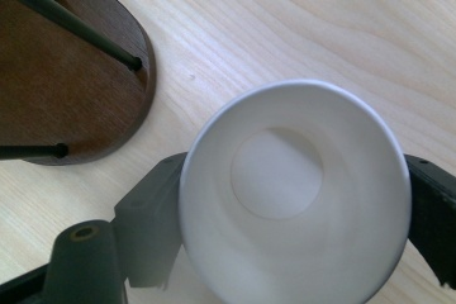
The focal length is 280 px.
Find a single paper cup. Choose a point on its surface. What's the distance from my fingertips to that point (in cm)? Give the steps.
Where the fingertips would meet: pixel (288, 167), depth ≈ 11.2 cm
Single paper cup: pixel (297, 203), depth ≈ 15.0 cm
Forward = object depth − fingertip depth = 15.0 − 11.2 = 3.8 cm
Right of the fingertips ≈ 0.8 cm
Down from the fingertips ≈ 2.2 cm
Straight-line distance = √(forward² + right² + down²) = √(3.8² + 0.8² + 2.2²) = 4.5 cm
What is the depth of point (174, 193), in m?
0.078
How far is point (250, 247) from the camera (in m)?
0.106
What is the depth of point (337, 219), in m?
0.111
